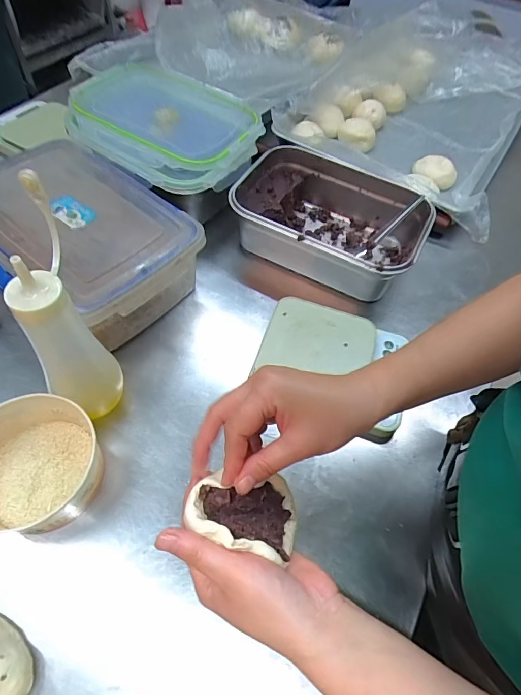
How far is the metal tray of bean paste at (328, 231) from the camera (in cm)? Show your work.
Edge pixels: (235, 182), (416, 261)
Actual size ~ 31.1 cm
Apparent size = sqrt((416 - 235)**2 + (261 - 182)**2) = 197 px
Focal length ~ 400 px
Depth = focal length * actual size / apparent size = 400 * 31.1 / 197 = 63.1 cm
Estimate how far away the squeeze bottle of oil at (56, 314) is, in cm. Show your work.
Edge pixels: (19, 173), (118, 404)
Actual size ~ 25.0 cm
Apparent size = sqrt((118 - 19)**2 + (404 - 173)**2) = 251 px
Depth = focal length * actual size / apparent size = 400 * 25.0 / 251 = 39.8 cm
